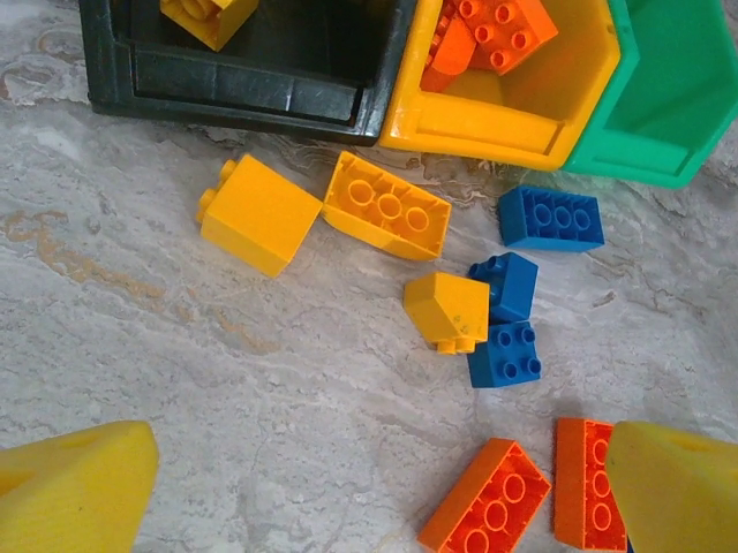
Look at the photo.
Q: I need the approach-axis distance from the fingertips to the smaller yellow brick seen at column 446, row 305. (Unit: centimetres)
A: 11.7
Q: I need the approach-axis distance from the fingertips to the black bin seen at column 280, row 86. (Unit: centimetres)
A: 13.8
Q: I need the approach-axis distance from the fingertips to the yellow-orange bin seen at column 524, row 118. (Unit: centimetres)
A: 18.7
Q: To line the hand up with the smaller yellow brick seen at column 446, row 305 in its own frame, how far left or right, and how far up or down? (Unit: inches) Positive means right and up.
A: (1.2, -1.2)
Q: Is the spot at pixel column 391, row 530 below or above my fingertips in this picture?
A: below
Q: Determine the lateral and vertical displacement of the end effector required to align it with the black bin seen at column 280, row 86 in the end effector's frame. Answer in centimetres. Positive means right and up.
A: (-4.3, 6.2)
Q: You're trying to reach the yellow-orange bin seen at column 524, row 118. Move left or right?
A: right
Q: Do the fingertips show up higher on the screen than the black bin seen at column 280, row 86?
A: no
